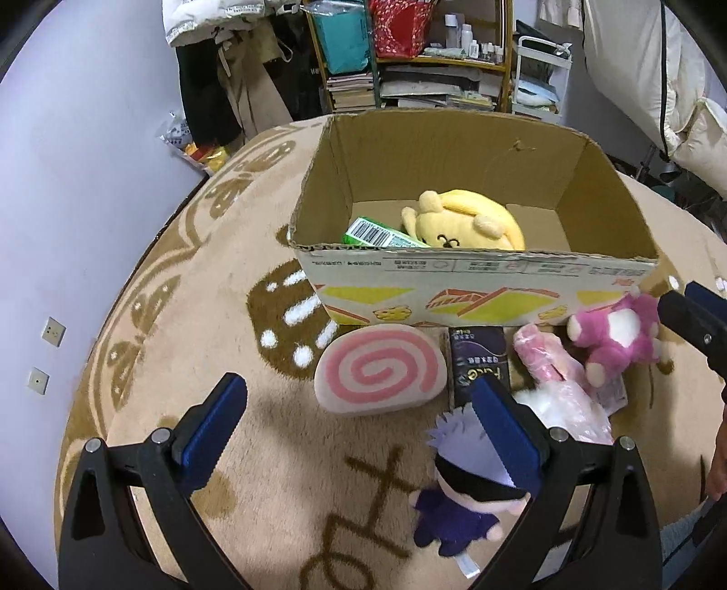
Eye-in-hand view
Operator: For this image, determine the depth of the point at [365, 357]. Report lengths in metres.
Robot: ~0.166m
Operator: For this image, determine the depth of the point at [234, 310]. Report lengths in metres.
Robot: ~0.251m
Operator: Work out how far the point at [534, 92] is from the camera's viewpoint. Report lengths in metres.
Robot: ~0.644m
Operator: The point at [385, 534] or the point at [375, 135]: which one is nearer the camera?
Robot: The point at [385, 534]
